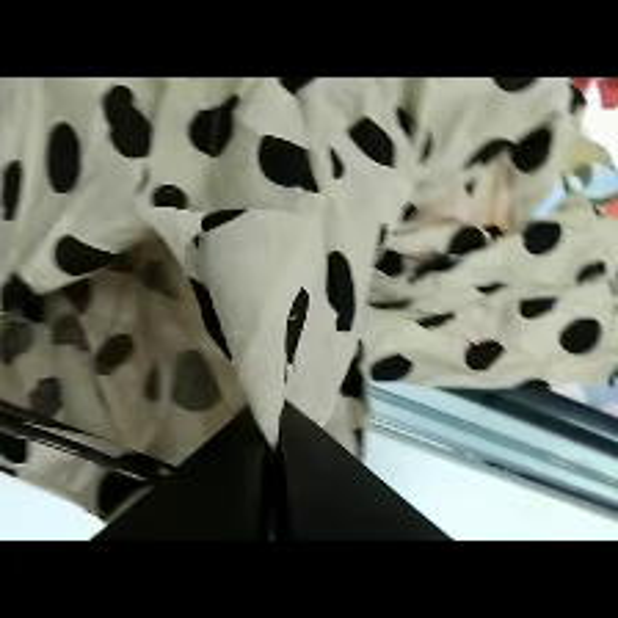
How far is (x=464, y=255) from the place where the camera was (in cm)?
41.7

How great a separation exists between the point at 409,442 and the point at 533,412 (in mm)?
103

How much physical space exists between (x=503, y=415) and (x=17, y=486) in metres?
0.37

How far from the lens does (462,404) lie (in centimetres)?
50.1

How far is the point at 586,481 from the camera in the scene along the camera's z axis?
527mm

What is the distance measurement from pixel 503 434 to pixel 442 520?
0.285 ft

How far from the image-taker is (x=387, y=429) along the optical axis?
1.634ft

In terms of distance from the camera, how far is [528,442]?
1.696ft

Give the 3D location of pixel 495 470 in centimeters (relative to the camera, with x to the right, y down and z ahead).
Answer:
(18.8, 10.6, 52.6)

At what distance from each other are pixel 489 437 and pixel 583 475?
89mm

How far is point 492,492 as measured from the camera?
530mm

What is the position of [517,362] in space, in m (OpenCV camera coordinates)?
(0.180, 0.015, 0.459)

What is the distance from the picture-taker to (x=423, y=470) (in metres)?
0.51

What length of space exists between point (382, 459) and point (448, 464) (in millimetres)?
58

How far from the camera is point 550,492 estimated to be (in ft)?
1.75

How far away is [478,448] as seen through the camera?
1.695 feet

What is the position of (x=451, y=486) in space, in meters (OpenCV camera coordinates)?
(0.151, 0.119, 0.523)
